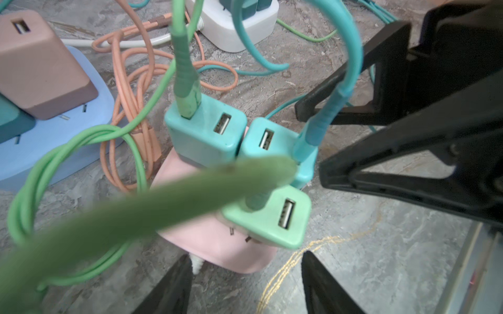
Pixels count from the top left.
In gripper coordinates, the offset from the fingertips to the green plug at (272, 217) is 1.2 cm right, 3.1 cm up and 0.2 cm back.
